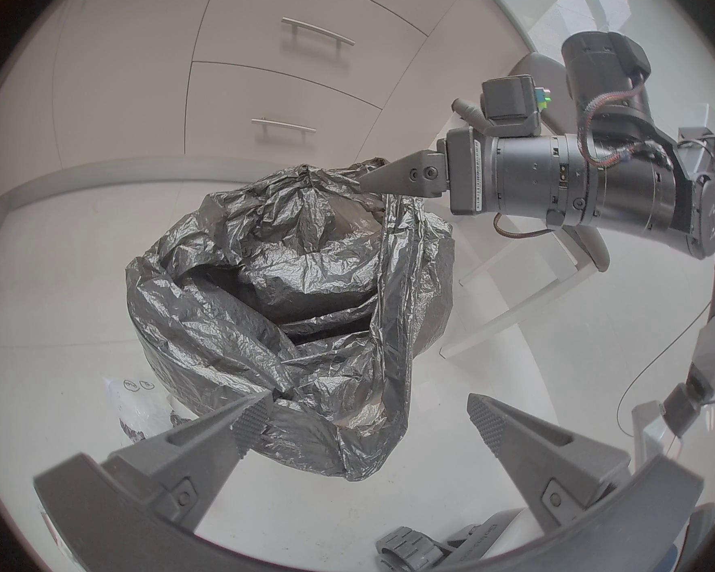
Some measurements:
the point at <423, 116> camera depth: 48.2 cm.
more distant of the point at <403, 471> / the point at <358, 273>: The point at <403, 471>.
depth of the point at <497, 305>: 83.6 cm.
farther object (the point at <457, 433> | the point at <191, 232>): The point at <457, 433>.
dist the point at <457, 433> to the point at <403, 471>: 18.4 cm.
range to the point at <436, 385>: 47.2 cm.
